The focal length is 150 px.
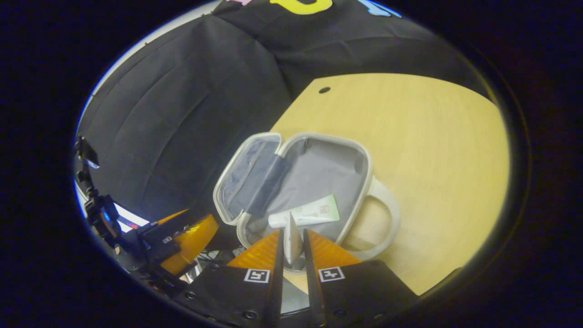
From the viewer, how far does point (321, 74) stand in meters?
0.670

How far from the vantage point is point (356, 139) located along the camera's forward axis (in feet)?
1.002

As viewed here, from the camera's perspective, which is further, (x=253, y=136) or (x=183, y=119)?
(x=183, y=119)

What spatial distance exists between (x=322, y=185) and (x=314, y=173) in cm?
3.8

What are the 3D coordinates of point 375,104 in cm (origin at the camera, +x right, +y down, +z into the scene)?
(22.9, -19.9, 31.7)

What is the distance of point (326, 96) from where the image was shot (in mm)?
472

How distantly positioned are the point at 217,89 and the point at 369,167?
1.049 meters

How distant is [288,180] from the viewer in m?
0.341

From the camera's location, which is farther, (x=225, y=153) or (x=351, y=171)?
(x=225, y=153)

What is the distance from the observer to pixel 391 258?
143 millimetres

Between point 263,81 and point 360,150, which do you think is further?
point 263,81

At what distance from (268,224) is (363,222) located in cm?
19.6

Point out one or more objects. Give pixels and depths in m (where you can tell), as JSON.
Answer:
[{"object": "small pale suitcase", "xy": [364, 157], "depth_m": 0.222}, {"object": "wooden table", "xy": [432, 150]}]

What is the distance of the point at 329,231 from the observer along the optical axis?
22.3cm

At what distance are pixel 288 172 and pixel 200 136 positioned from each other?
0.874 metres

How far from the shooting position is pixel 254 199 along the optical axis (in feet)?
0.968

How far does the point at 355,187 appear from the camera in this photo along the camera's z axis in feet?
0.832

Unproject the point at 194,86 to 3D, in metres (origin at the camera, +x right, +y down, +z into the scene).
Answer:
(-0.665, -0.635, 0.688)
